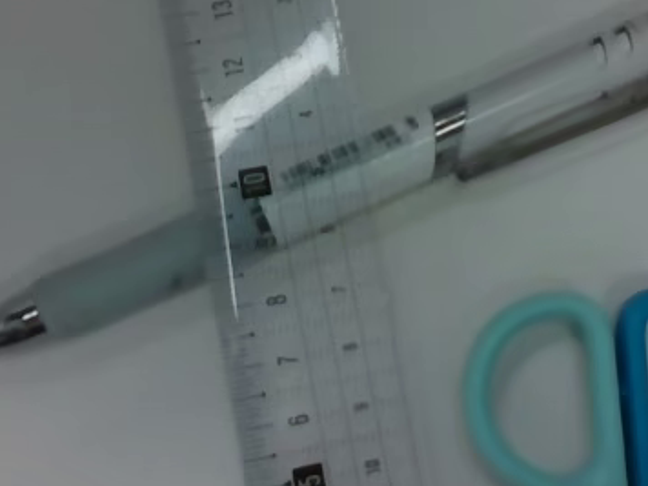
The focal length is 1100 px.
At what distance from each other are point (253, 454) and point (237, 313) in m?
0.023

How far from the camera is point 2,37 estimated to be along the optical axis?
19.8 centimetres

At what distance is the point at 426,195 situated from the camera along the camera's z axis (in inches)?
7.58

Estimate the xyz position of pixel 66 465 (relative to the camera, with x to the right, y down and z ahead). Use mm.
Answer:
(-42, 36, 185)

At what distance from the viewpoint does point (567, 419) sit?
0.186 metres

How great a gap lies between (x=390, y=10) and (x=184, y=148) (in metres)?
0.045

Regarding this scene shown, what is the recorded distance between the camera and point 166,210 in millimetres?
191

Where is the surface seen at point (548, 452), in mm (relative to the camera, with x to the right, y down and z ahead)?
(38, 35, 185)

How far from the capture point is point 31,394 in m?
0.187

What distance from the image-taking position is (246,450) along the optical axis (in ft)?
0.606

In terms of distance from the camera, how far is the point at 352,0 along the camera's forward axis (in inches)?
7.84

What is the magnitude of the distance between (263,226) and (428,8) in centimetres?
5.1

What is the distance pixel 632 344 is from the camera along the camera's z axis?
0.598 ft

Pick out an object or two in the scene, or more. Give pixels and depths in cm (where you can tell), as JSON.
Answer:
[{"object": "pen", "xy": [324, 173], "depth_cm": 19.0}, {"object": "clear ruler", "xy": [297, 301]}, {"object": "blue scissors", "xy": [627, 410], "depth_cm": 18.1}]

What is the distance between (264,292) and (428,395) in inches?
1.29
